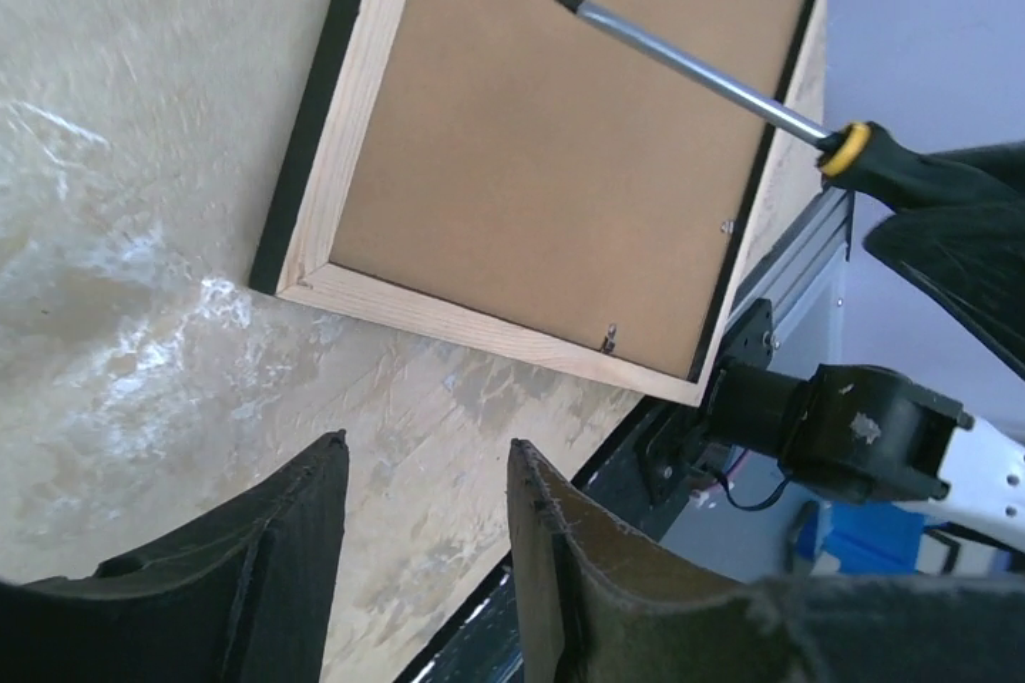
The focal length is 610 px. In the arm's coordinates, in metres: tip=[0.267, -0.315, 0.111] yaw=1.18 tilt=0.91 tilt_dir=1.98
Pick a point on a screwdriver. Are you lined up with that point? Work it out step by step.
Screwdriver: pixel (871, 167)
Spot straight below the gripper: (257, 367)
Error right in the image ≈ 0.126 m
Error up in the image ≈ 0.069 m
Image right, in the arm's axes = (cos(yaw), sin(yaw)) = (cos(1.18), sin(1.18)) = (0.381, 0.925)
Image up, in the arm's axes = (-sin(yaw), cos(yaw)) = (-0.925, 0.381)
Move = error right × image right + error up × image up = 0.126 × (0.381, 0.925) + 0.069 × (-0.925, 0.381) = (-0.016, 0.143) m
Goal = tip + move = (0.267, -0.315) + (-0.016, 0.143) = (0.251, -0.172) m
Distance to move = √((-0.016)² + 0.143²) = 0.144 m
Lined up (within 0.02 m)? 0.144 ≥ 0.02, so no
